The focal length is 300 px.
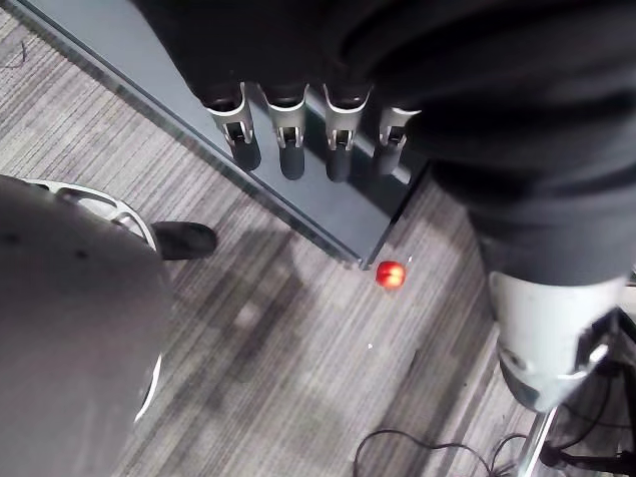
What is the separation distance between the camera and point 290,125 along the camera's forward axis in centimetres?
14.0

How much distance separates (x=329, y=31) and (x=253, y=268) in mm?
545

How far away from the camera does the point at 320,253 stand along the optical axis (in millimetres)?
628

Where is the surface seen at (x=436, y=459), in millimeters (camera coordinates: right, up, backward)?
(269, -501, -672)

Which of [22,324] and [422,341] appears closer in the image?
[22,324]

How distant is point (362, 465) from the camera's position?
0.619m

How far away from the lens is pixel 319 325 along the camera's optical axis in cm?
61.7

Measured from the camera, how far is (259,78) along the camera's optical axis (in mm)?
86

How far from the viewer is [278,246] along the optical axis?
0.601 metres

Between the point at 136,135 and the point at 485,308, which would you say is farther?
the point at 485,308

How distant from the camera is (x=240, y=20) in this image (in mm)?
67

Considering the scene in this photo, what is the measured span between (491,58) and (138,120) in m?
0.606

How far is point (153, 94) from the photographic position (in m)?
0.414

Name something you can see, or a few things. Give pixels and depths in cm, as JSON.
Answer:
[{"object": "small red ball", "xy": [390, 274], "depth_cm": 62.1}]

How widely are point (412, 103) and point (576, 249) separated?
52 mm

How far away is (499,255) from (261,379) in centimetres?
58.0

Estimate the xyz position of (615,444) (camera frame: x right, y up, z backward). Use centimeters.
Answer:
(91.5, -63.3, -87.8)

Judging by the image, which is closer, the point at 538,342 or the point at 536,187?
the point at 536,187
